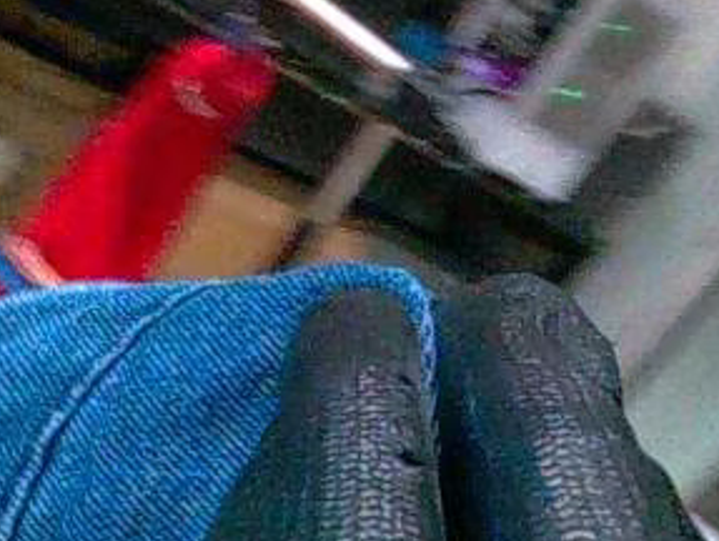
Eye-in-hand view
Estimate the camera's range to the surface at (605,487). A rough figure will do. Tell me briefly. It's 6 cm away.
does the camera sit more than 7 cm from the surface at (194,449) yes
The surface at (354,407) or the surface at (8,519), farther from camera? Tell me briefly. Looks like the surface at (8,519).
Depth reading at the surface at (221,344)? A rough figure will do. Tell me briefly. About 11 cm.
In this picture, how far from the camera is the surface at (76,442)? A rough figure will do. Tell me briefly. It's about 11 cm away.
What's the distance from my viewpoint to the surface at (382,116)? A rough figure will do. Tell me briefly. Its depth is about 91 cm.
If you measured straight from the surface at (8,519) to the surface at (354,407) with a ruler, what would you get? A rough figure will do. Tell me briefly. About 5 cm apart.
